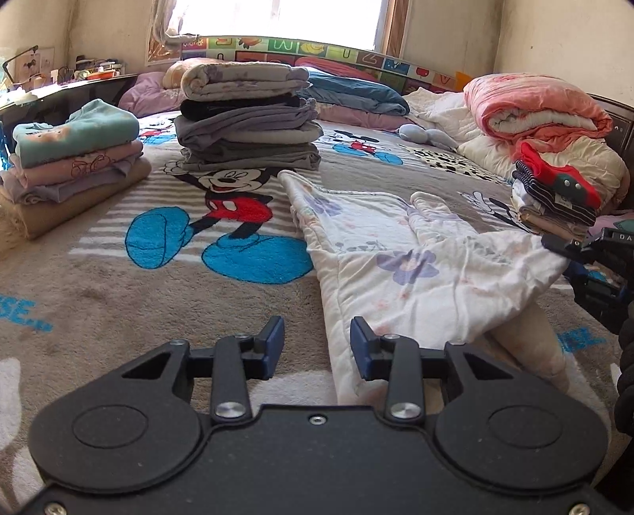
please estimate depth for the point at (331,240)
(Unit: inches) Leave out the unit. 11.5
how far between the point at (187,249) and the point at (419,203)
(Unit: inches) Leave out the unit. 12.7
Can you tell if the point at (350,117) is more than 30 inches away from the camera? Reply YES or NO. YES
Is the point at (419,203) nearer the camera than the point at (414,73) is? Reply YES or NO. YES
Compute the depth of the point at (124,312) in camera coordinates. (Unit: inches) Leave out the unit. 7.5
